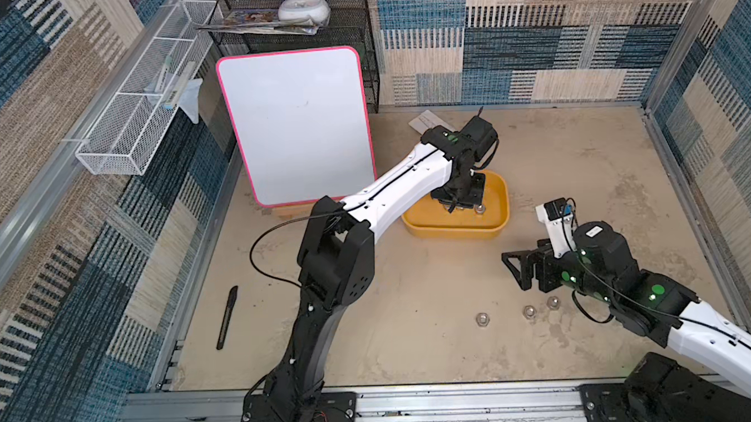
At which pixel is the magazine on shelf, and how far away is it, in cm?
(252, 20), 93.4 cm
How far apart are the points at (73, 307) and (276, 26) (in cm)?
57.3
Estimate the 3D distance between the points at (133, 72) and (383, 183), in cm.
53.3
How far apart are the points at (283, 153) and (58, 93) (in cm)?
37.8
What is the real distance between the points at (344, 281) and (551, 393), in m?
0.503
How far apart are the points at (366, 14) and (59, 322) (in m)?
0.786
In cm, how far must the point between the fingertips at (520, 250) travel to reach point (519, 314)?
16.1
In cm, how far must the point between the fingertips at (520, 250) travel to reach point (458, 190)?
16.6
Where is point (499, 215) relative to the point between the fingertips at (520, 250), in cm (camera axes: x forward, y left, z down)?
20.8, 0.7, -3.3
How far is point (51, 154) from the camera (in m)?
0.627
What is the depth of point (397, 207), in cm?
57.3
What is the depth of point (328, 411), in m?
0.746
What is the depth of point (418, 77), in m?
1.185
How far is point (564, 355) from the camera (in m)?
0.817
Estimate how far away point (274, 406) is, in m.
0.651
